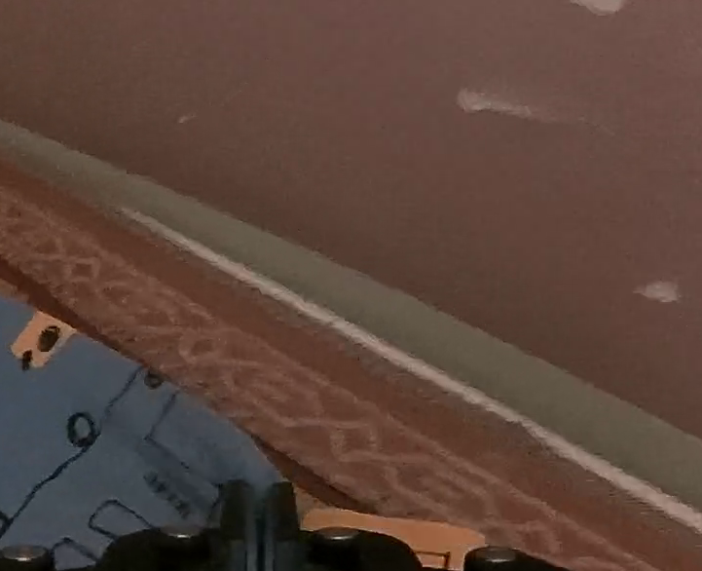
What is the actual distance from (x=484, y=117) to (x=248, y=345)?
3.97 inches

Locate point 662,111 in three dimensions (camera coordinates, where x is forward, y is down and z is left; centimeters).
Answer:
(18.8, -4.9, -8.9)

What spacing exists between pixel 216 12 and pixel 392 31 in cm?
7.2

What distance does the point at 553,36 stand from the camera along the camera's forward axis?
19.6cm

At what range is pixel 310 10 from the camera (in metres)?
0.232

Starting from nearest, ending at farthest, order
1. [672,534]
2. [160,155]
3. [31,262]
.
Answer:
[672,534] < [31,262] < [160,155]

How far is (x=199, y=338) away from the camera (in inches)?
8.56

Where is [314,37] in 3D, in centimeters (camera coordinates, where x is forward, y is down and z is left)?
(23.6, -8.4, 1.1)

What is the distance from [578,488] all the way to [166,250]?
0.523 ft

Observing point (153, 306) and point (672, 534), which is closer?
point (672, 534)

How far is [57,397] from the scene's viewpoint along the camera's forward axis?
0.188m

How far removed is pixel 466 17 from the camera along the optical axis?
8.15 inches

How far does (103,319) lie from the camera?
21.8 centimetres

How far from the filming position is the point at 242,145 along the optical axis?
269 mm

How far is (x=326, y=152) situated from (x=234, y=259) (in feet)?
0.167

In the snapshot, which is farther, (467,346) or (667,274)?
(467,346)

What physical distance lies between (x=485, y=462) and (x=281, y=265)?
10.8 cm

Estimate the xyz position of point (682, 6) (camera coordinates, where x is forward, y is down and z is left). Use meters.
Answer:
(0.173, -0.076, -0.092)

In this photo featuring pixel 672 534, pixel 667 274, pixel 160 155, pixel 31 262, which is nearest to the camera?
pixel 672 534

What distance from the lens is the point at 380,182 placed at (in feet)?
0.810

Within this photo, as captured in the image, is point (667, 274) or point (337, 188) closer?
point (667, 274)

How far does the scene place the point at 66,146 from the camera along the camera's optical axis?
319 mm

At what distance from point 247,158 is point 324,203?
1.42 inches
